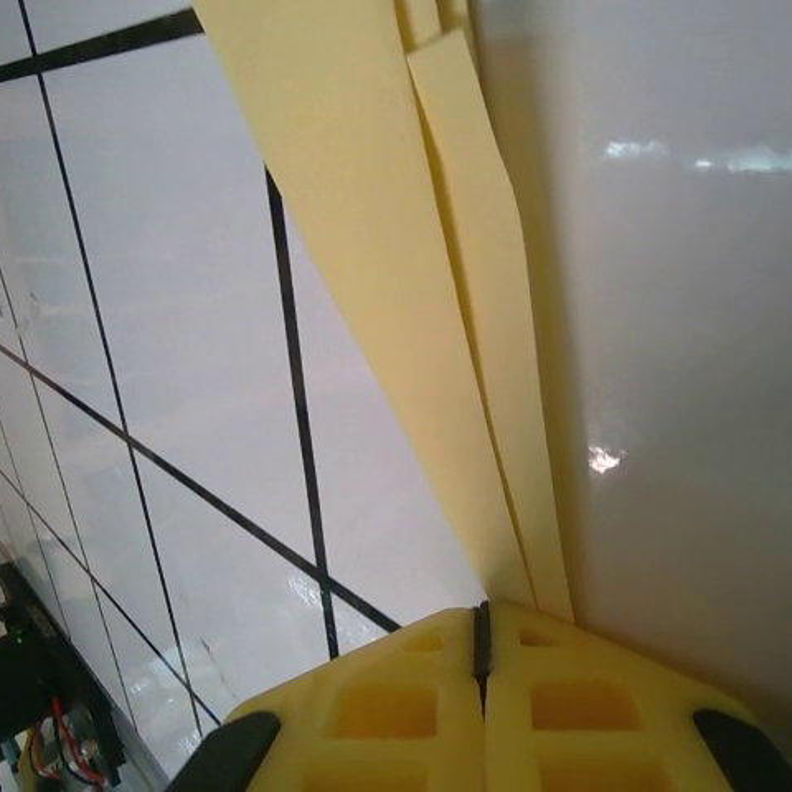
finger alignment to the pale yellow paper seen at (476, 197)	0.1 inches left / 2.4 inches up.
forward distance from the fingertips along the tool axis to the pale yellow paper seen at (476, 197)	0.5 inches.
